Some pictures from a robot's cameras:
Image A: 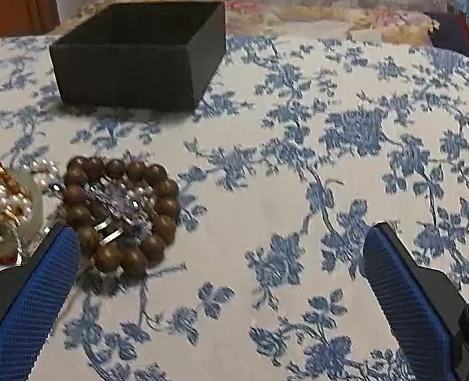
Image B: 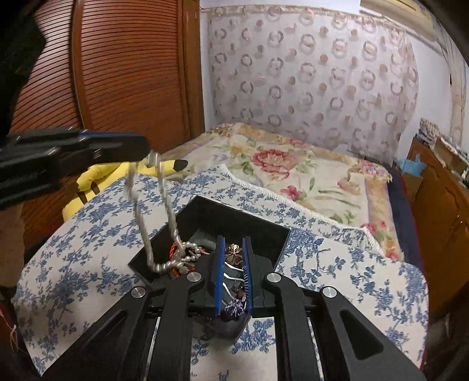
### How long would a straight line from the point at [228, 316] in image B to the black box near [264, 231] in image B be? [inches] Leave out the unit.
4.0

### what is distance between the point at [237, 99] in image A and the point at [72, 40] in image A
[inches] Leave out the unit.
6.4

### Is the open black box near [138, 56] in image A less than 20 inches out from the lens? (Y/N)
Y.

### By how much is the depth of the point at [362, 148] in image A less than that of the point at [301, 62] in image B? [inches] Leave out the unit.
40.6

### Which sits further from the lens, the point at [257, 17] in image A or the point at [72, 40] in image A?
point at [257, 17] in image A

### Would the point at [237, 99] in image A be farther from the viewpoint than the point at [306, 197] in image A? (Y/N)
Y.

